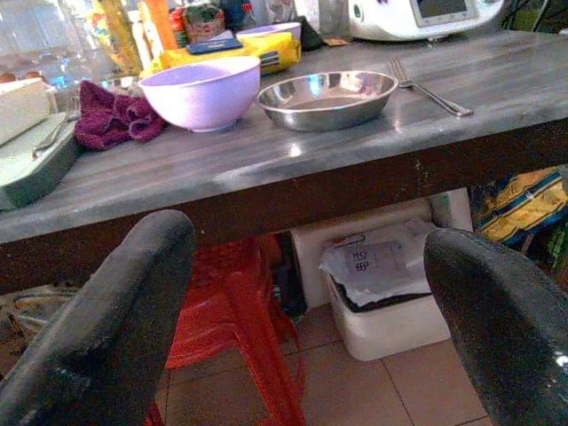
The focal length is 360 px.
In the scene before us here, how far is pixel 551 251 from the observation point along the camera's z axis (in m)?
0.977

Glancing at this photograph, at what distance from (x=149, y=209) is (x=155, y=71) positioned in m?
0.342

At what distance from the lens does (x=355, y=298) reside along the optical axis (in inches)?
31.39

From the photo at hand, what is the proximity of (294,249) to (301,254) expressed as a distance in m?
0.028

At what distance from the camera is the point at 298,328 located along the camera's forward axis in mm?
1042

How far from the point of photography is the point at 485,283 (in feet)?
0.245

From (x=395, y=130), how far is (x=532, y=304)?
1.009 ft

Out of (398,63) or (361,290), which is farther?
(361,290)

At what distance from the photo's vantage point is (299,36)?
74.7 cm

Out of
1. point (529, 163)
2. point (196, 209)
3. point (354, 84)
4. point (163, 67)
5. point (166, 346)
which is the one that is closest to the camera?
point (166, 346)

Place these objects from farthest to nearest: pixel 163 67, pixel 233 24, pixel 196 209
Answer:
pixel 233 24, pixel 163 67, pixel 196 209

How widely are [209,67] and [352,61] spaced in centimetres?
29.0

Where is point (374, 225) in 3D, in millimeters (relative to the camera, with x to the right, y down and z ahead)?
(232, 36, 957)

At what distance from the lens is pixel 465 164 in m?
0.369

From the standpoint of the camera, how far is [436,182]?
0.377 meters

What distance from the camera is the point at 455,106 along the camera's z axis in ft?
1.230

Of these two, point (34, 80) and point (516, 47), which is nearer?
point (34, 80)

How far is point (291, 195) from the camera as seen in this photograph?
34.9cm

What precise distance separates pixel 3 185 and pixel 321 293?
85.2 centimetres

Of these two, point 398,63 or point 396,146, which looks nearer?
point 396,146

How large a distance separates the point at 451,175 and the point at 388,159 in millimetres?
80

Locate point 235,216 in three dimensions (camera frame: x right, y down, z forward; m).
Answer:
(-0.050, 0.004, 0.352)

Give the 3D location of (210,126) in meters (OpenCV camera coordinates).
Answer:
(-0.088, -0.099, 0.416)
